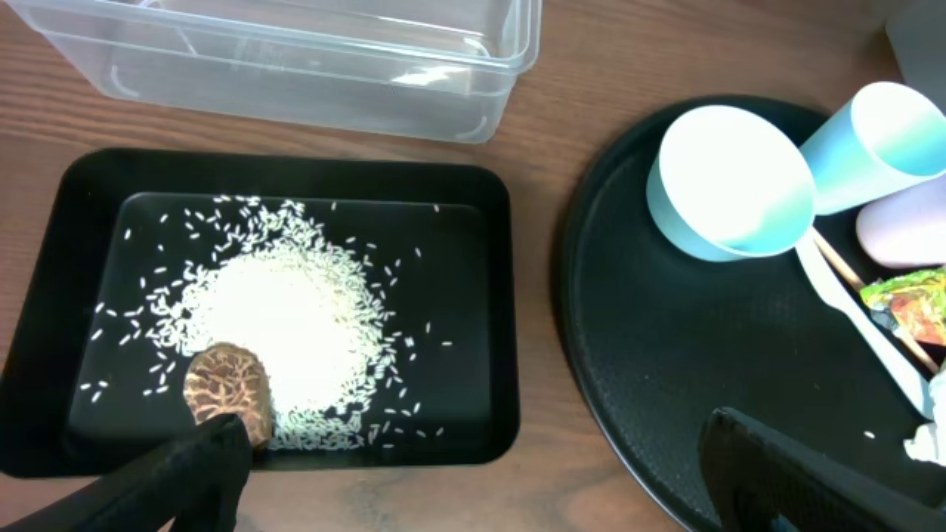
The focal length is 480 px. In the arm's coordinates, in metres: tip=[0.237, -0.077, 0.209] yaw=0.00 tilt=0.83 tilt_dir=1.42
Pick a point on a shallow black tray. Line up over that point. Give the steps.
Shallow black tray: pixel (70, 436)
Where the gripper would land: (418, 442)
Error right in the picture ≈ -0.197 m
Error up in the picture ≈ 0.001 m
Picture right, in the arm's axes = (cos(yaw), sin(yaw)) = (cos(0.00), sin(0.00)) = (1.000, 0.000)
Picture up, in the arm's axes = (-sin(yaw), cos(yaw)) = (0.000, 1.000)
Move = error right * picture right + error up * picture up = -0.197 * (1.000, 0.000) + 0.001 * (0.000, 1.000) = (-0.197, 0.001) m
Goal = tip + move = (0.237, -0.077) + (-0.197, 0.001) = (0.040, -0.076) m
Distance to move = sqrt((-0.197)^2 + 0.001^2) = 0.197 m
Lined up before the move (within 0.02 m)? 0.197 >= 0.02, so no
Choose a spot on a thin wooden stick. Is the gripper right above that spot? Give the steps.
Thin wooden stick: pixel (832, 256)
Where the gripper would land: (418, 442)
Error right in the picture ≈ 0.316 m
Error up in the picture ≈ 0.139 m
Picture right, in the arm's axes = (cos(yaw), sin(yaw)) = (cos(0.00), sin(0.00)) = (1.000, 0.000)
Picture up, in the arm's axes = (-sin(yaw), cos(yaw)) = (0.000, 1.000)
Move = error right * picture right + error up * picture up = 0.316 * (1.000, 0.000) + 0.139 * (0.000, 1.000) = (0.316, 0.139) m
Goal = tip + move = (0.237, -0.077) + (0.316, 0.139) = (0.553, 0.062) m
Distance to move = sqrt(0.316^2 + 0.139^2) = 0.345 m
Lined up (within 0.02 m)? 0.345 >= 0.02, so no
